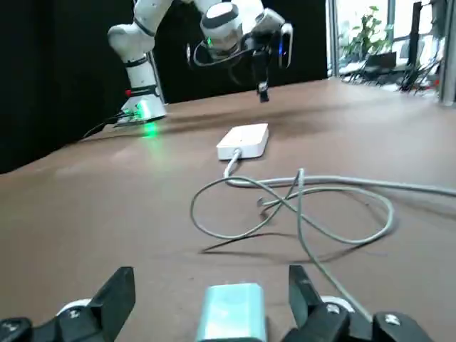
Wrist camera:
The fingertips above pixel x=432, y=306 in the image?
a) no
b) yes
b)
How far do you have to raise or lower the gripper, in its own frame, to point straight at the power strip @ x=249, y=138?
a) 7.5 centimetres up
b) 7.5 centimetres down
a)
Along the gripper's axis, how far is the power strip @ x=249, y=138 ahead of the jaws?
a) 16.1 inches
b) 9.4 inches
a)
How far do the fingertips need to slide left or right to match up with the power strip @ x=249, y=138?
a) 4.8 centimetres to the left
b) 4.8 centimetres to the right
b)
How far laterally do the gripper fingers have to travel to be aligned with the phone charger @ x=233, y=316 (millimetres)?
11 millimetres to the right
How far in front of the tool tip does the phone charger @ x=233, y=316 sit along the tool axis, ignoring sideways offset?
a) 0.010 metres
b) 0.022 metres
a)
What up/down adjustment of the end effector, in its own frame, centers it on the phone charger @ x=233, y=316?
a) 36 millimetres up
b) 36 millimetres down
b)
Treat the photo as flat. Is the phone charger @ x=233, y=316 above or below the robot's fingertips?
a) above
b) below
b)
